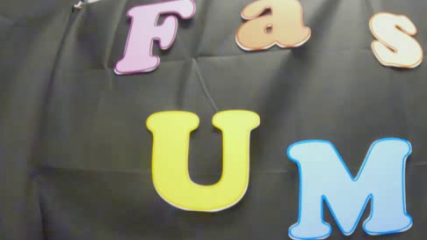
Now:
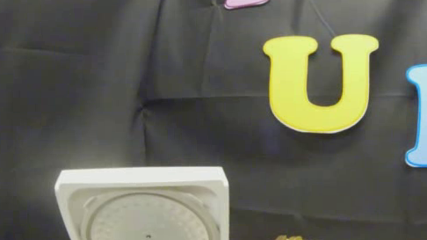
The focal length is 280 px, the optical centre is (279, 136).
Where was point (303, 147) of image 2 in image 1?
[189, 221]
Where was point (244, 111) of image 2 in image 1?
[130, 184]
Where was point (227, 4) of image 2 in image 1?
[117, 69]
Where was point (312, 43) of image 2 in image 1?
[194, 119]
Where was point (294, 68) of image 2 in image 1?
[176, 145]
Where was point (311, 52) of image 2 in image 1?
[192, 129]
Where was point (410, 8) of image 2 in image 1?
[297, 77]
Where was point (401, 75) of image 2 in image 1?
[282, 152]
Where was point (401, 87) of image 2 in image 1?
[283, 164]
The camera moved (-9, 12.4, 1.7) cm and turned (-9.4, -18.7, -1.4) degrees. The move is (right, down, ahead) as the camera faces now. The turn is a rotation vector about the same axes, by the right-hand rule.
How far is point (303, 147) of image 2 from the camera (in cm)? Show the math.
In image 1: (189, 221)
Lens distortion: too large to triangulate
Depth ≈ 86.4 cm
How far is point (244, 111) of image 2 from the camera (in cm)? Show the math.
In image 1: (130, 184)
Lens distortion: too large to triangulate
Depth ≈ 93.6 cm
